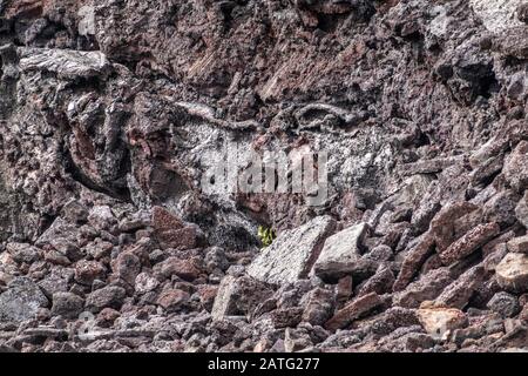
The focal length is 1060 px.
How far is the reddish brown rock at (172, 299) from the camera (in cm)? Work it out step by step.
Edge pixels: (156, 299), (189, 299)
Physical span ≈ 38.5 cm
Apparent span = 189 − 156 = 33 px
Distance = focal length × physical span / apparent span = 1060 × 38.5 / 33 = 1236.7 cm
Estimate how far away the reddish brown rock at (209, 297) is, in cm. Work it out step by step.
Edge pixels: (208, 284), (208, 311)
Physical span ≈ 31.8 cm
Apparent span = 311 − 284 = 27 px
Distance = focal length × physical span / apparent span = 1060 × 31.8 / 27 = 1248.4 cm
